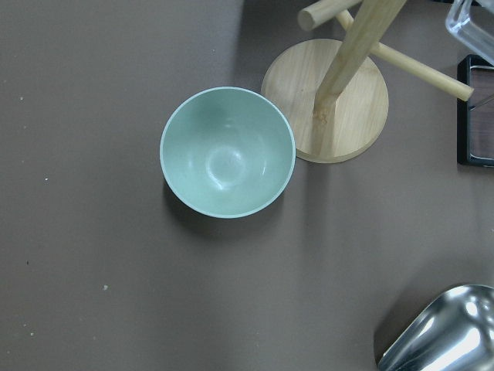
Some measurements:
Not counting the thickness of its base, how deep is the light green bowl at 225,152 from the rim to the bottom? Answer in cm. 5
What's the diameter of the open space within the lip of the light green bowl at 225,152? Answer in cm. 13
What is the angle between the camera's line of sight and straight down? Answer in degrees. 9
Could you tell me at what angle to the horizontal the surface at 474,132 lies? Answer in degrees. 7
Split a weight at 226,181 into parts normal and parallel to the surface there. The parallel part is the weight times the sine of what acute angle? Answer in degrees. 2
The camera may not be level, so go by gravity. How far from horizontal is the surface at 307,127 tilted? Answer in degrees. 2
